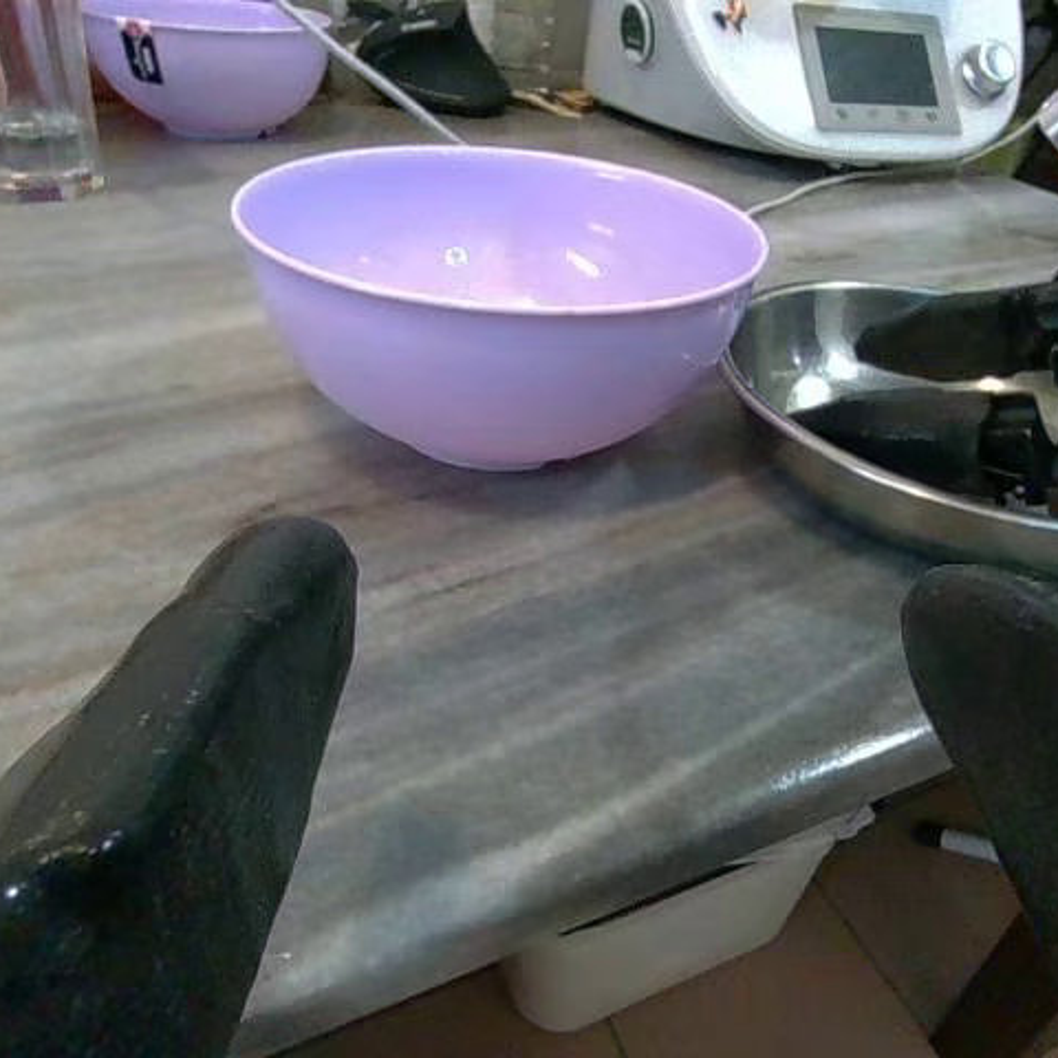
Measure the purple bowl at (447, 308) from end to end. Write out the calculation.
Physical size ≈ 11.5 cm
Edges: (267, 308), (741, 308)
Apparent size = 741 − 267 = 474 px
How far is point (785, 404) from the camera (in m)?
0.298
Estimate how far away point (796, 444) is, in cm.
23.4
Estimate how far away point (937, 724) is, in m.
0.100
